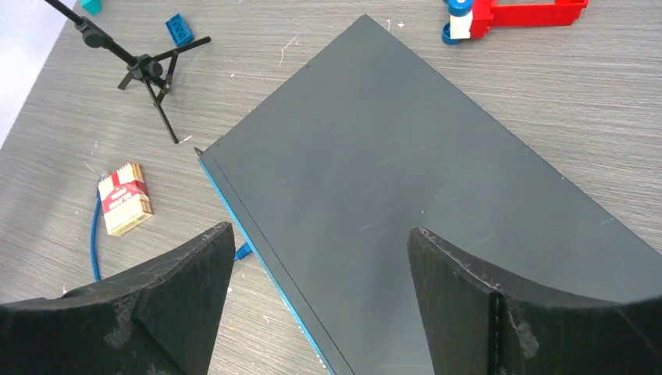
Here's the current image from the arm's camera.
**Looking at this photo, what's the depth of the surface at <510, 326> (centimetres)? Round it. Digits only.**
7

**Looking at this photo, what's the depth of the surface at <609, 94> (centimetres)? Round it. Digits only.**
36

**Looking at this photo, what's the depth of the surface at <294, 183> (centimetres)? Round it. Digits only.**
39

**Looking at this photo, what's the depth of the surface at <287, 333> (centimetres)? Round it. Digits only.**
39

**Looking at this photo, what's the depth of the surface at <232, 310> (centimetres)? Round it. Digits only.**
42

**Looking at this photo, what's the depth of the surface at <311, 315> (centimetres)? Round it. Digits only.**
34

